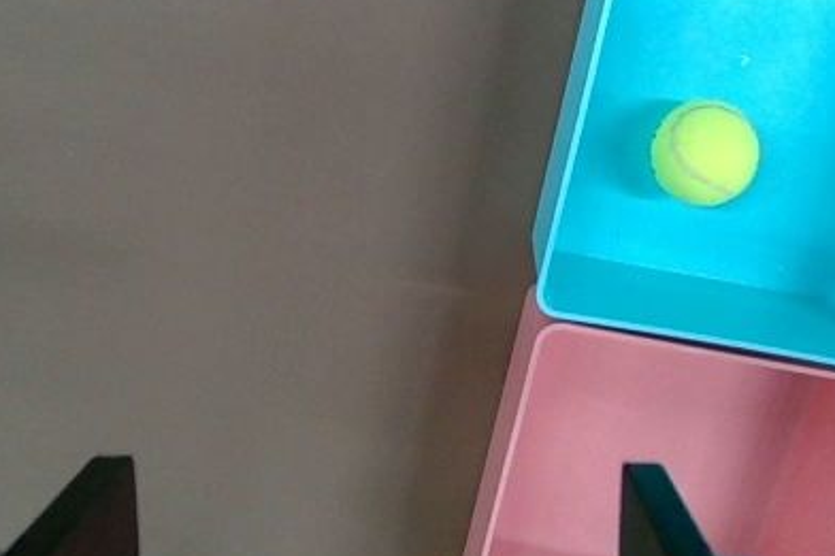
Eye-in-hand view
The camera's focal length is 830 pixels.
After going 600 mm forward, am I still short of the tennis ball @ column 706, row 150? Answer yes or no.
No
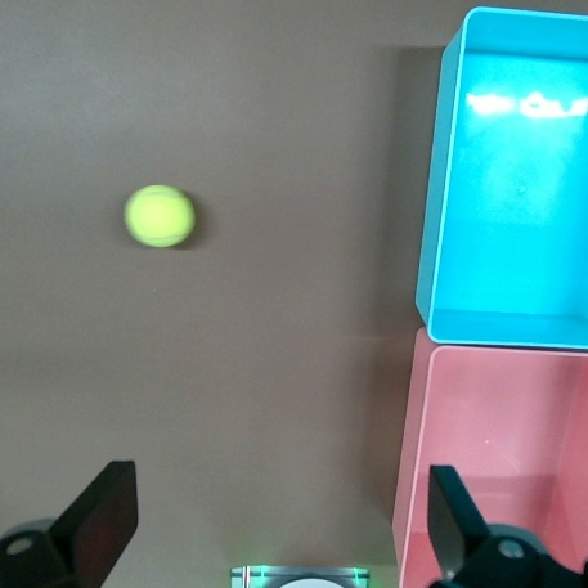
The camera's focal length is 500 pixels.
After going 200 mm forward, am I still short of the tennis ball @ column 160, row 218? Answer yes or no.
Yes
